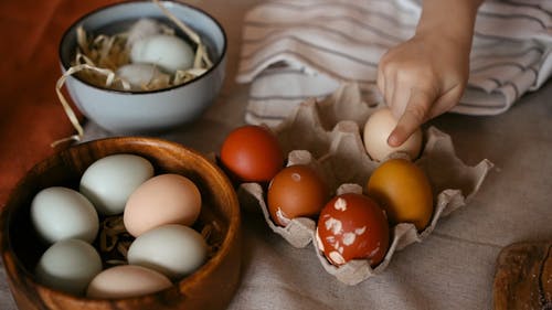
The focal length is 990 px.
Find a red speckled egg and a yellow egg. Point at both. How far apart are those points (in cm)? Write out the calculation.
Red speckled egg: pixel (352, 230), depth ≈ 66.0 cm
Yellow egg: pixel (402, 192), depth ≈ 69.3 cm
Gap across the image ≈ 4.4 cm
Depth gap = 69.3 - 66.0 = 3.3 cm
Total distance = √(gap across the image² + depth gap²) = √(4.4² + 3.3²) = 5.5 cm
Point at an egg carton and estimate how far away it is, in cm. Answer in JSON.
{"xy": [354, 168], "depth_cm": 76.8}
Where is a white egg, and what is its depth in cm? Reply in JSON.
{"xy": [126, 282], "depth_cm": 62.2}
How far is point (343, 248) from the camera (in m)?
0.66
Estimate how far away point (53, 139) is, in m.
0.81
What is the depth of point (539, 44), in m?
0.90
